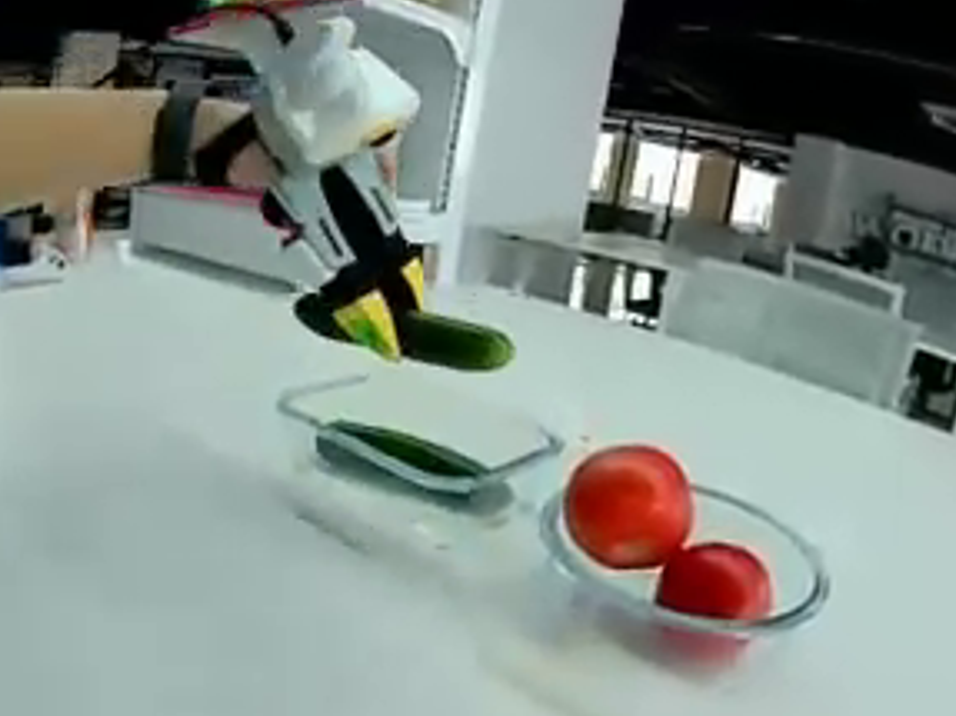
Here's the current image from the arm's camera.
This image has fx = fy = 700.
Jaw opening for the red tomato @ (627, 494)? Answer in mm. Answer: About 73 millimeters.
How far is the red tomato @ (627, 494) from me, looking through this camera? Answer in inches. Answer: About 15.2 inches.
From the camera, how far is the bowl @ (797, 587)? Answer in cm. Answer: About 39.0 centimeters.
